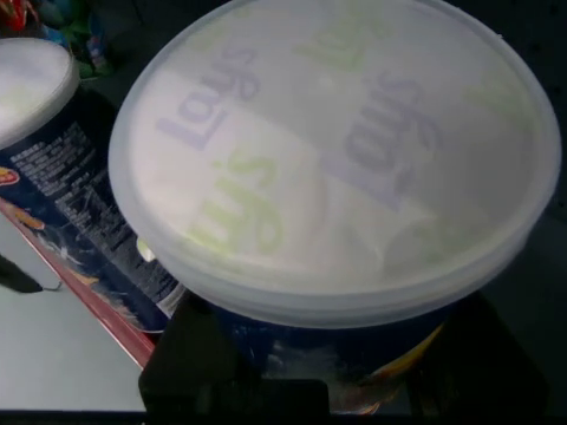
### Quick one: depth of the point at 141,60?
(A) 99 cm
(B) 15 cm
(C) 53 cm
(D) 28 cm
C

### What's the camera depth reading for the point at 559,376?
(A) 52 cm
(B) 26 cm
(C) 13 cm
B

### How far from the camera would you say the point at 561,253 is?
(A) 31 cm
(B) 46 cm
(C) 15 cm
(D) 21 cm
A

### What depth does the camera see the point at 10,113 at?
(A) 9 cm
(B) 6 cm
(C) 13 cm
C

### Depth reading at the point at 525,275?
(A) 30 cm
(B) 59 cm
A

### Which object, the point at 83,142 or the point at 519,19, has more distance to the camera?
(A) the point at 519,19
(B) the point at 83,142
A

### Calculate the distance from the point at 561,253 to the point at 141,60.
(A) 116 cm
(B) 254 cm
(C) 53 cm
C

